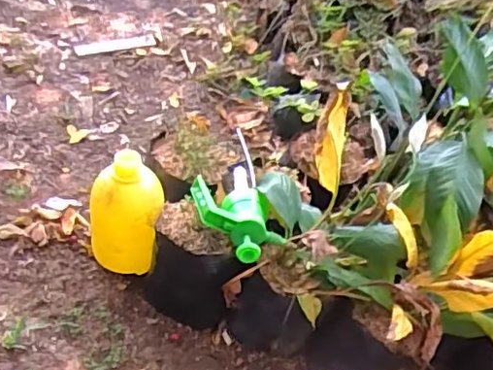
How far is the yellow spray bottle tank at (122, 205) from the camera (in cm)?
102.6
